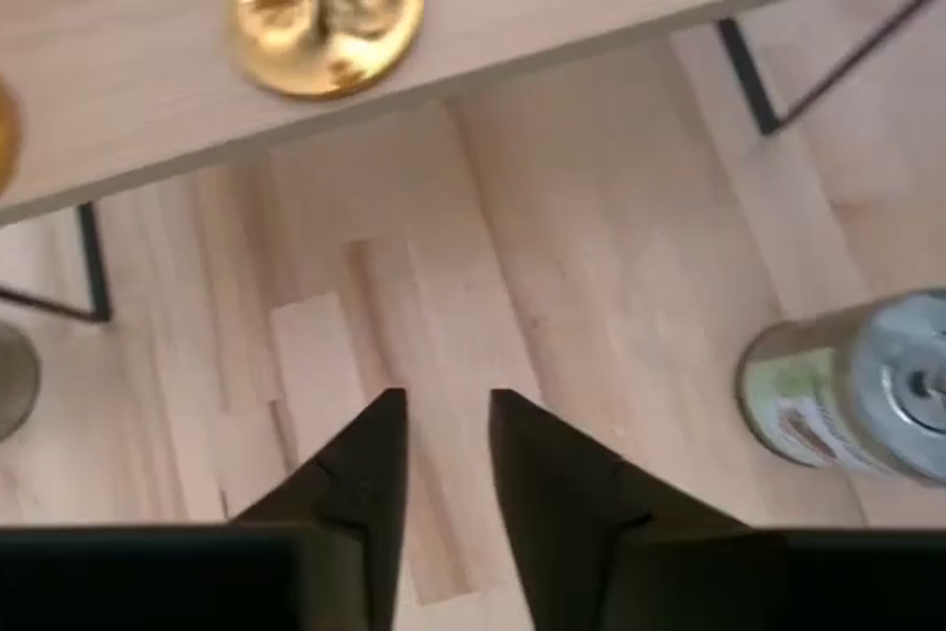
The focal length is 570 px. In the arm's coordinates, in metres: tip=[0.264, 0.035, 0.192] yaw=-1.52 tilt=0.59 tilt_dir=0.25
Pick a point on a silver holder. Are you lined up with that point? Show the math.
Silver holder: at (869, 404)
Where the gripper would land: (472, 439)
Error right in the picture ≈ 0.154 m
Error up in the picture ≈ 0.009 m
Picture right, in the arm's axes = (cos(yaw), sin(yaw)) = (cos(-1.52), sin(-1.52)) = (0.051, -0.999)
Picture up, in the arm's axes = (-sin(yaw), cos(yaw)) = (0.999, 0.051)
Move = error right * picture right + error up * picture up = 0.154 * (0.051, -0.999) + 0.009 * (0.999, 0.051) = (0.017, -0.153) m
Goal = tip + move = (0.264, 0.035) + (0.017, -0.153) = (0.281, -0.118) m
Distance to move = sqrt(0.017^2 + (-0.153)^2) = 0.154 m
Lined up (within 0.02 m)? 0.154 >= 0.02, so no
